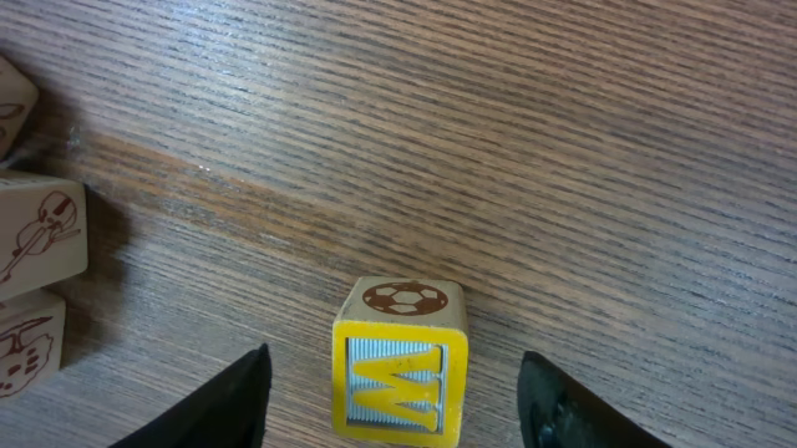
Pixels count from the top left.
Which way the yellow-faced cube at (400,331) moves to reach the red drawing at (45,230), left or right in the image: left.
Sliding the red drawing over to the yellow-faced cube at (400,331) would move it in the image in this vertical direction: down.
